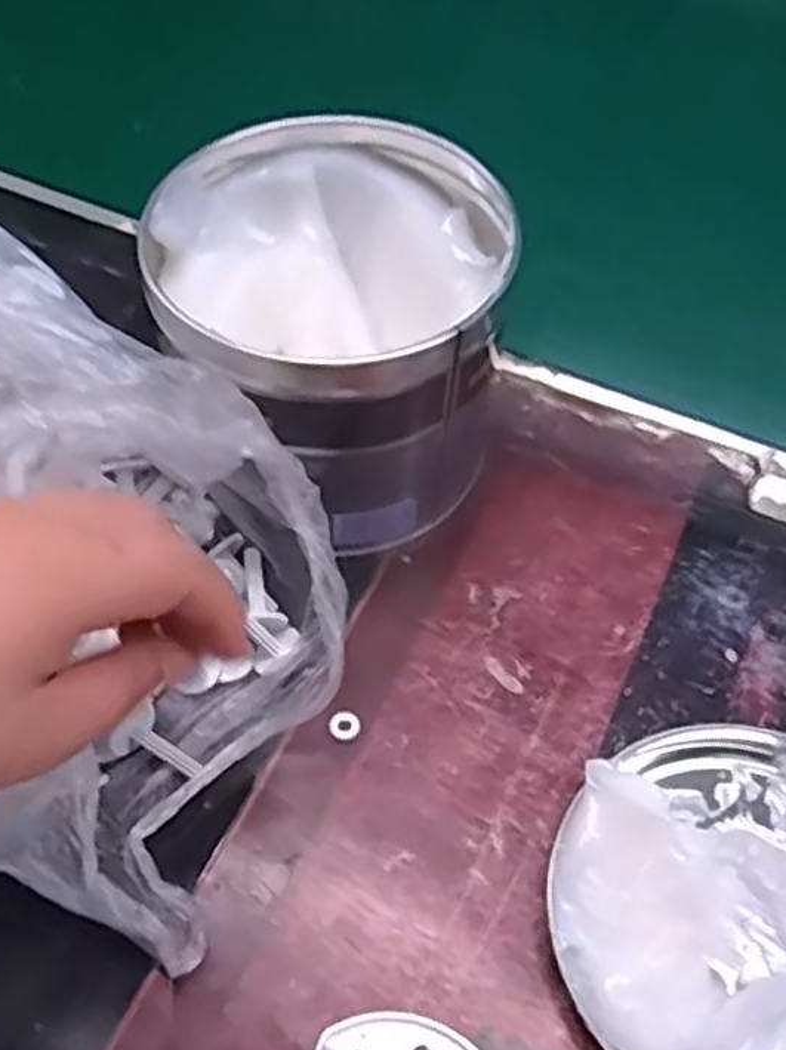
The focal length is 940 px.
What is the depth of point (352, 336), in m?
0.312
